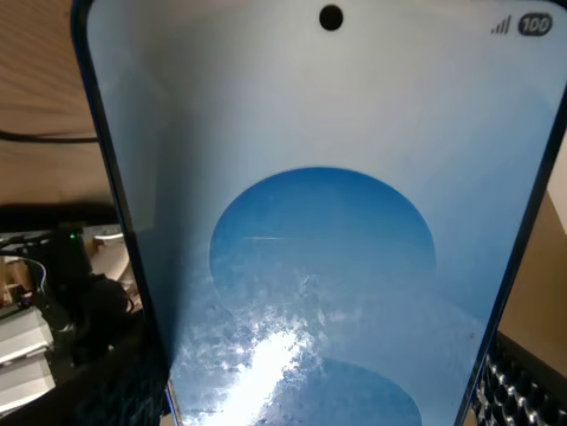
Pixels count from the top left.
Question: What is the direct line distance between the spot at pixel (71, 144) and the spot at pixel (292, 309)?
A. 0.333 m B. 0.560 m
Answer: A. 0.333 m

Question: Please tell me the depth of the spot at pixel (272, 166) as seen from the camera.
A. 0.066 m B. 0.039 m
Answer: A. 0.066 m

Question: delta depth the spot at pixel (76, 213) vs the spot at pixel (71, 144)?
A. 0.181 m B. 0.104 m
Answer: A. 0.181 m

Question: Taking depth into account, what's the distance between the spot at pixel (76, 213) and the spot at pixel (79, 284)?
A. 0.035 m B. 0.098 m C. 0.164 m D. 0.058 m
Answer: B. 0.098 m

